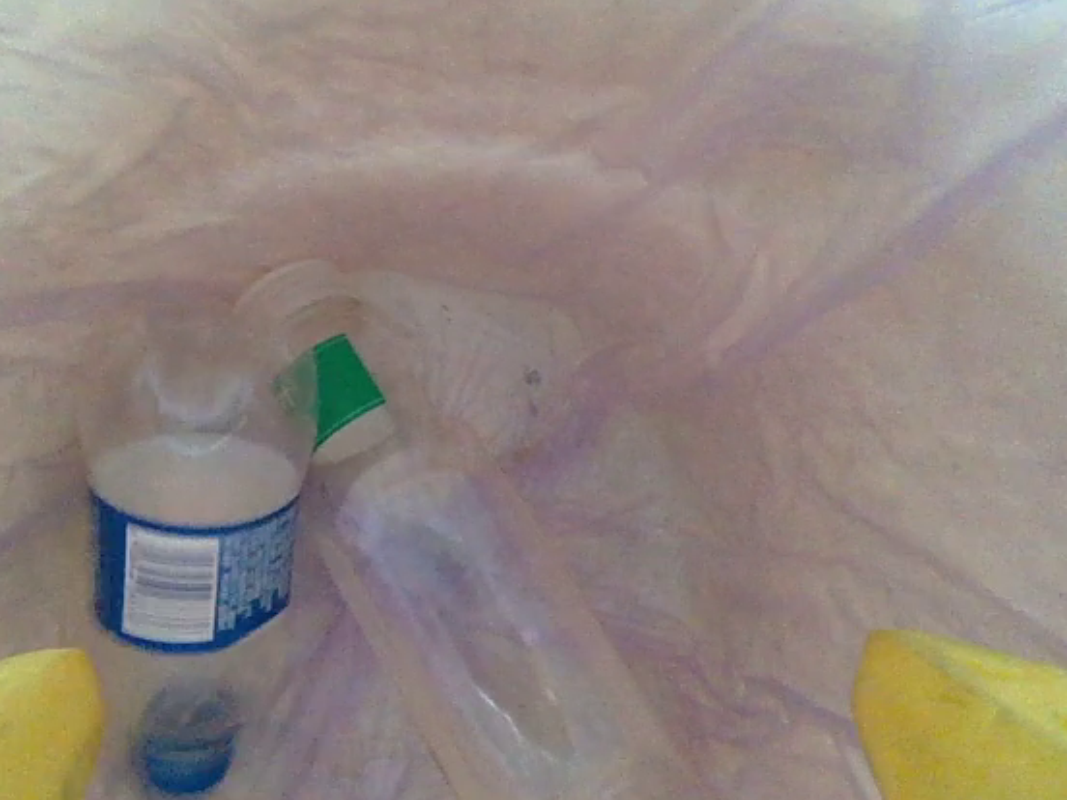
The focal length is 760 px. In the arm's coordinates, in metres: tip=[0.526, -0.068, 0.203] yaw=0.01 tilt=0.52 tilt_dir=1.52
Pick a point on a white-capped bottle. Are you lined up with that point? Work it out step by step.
White-capped bottle: pixel (540, 729)
Where the gripper would land: (458, 528)
Error right in the picture ≈ 0.027 m
Error up in the picture ≈ -0.072 m
Picture right, in the arm's axes = (cos(yaw), sin(yaw)) = (cos(0.01), sin(0.01)) = (1.000, 0.010)
Picture up, in the arm's axes = (-sin(yaw), cos(yaw)) = (-0.010, 1.000)
Move = error right * picture right + error up * picture up = 0.027 * (1.000, 0.010) + (-0.072) * (-0.010, 1.000) = (0.028, -0.072) m
Goal = tip + move = (0.526, -0.068) + (0.028, -0.072) = (0.554, -0.140) m
Distance to move = sqrt(0.028^2 + (-0.072)^2) = 0.077 m
Lined up (within 0.02 m)? 0.077 >= 0.02, so no
